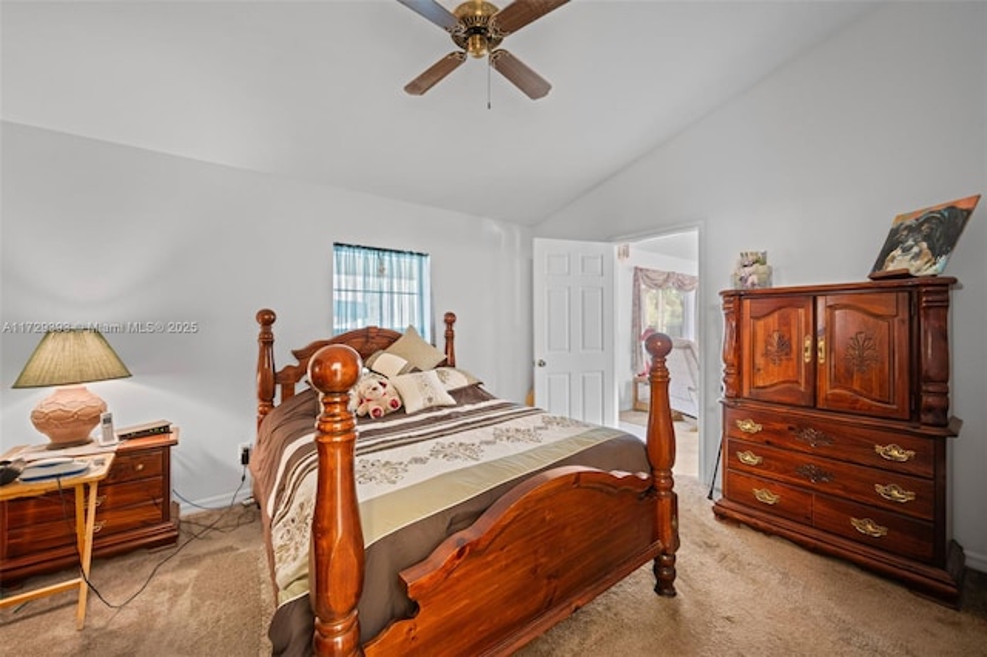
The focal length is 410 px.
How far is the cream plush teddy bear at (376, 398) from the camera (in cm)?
241.4
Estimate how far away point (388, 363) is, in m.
2.887
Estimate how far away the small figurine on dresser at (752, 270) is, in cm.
272.1
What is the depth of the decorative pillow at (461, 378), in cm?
290.5
